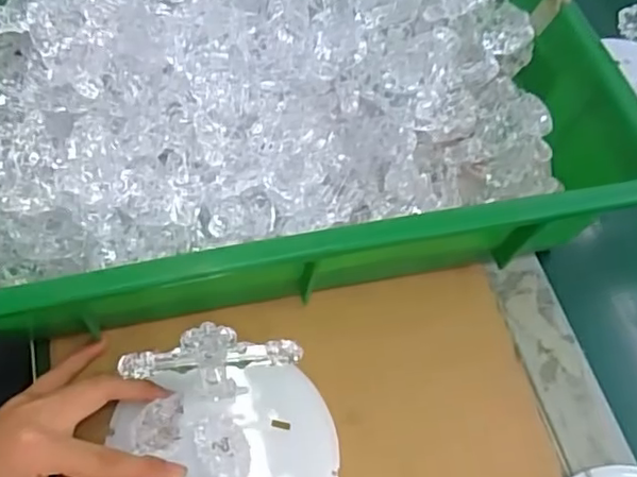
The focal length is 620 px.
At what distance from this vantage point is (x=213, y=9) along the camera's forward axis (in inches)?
15.12

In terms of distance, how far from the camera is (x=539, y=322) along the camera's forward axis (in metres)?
0.427

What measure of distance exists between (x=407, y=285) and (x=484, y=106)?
0.133m

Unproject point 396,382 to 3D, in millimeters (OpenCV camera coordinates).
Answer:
(44, 89, 389)

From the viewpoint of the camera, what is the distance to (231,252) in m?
0.318

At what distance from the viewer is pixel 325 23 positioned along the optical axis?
431 millimetres

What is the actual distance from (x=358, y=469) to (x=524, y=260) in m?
0.182

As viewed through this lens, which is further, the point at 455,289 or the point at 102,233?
the point at 455,289

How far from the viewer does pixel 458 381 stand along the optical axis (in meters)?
0.396

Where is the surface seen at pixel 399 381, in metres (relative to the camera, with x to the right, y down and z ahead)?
(0.046, 0.088, 0.390)

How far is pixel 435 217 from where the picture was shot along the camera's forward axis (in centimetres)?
34.0

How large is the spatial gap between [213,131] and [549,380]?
0.258 m

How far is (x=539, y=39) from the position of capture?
44.0cm

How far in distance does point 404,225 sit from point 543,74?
184mm

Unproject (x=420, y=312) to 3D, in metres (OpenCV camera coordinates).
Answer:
(0.062, 0.048, 0.409)

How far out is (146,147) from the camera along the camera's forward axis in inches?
14.07

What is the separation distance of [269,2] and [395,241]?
0.195 meters

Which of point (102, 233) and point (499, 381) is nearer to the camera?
point (102, 233)

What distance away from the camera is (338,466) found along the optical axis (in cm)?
35.6

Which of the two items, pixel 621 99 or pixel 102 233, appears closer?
pixel 102 233

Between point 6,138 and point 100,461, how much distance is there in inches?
7.68
